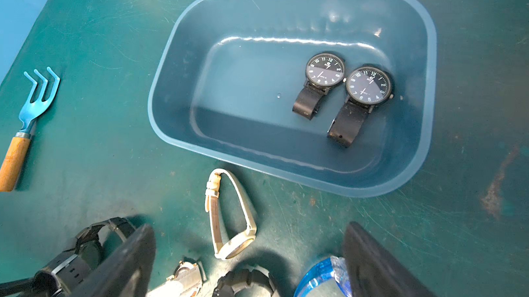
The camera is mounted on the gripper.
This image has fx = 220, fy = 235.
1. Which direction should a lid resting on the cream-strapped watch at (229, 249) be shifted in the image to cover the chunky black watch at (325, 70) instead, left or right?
right
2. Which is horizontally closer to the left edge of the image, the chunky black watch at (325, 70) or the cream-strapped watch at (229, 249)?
the cream-strapped watch
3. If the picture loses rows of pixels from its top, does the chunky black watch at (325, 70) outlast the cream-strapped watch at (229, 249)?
no
